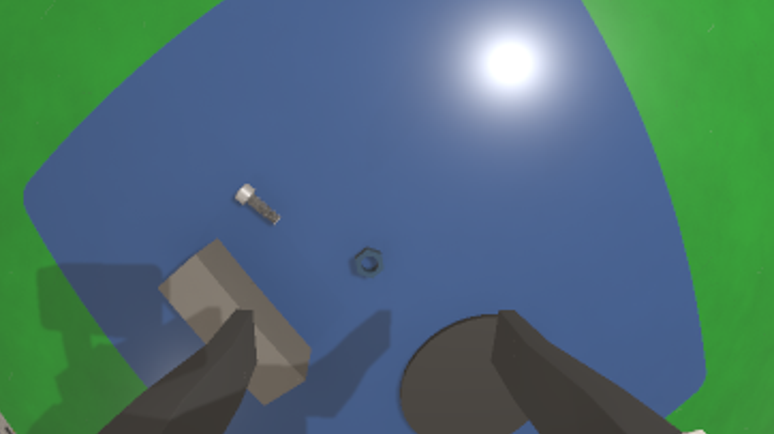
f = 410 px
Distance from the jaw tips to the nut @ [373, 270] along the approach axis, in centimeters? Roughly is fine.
The forward offset of the nut @ [373, 270] from the gripper's fingertips along the tool axis is 7 cm.
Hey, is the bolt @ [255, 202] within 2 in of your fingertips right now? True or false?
False
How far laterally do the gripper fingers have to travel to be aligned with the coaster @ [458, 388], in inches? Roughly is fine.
Laterally, the coaster @ [458, 388] lies away from the gripper tips by 2 in to the right.
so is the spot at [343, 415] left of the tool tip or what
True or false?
True
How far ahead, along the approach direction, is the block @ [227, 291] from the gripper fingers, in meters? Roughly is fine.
The along-axis distance from the fingertips to the block @ [227, 291] works out to 0.04 m.
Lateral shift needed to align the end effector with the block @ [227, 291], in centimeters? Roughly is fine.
Centering the tool tip on the block @ [227, 291] calls for a sideways translation of 6 cm to the left.
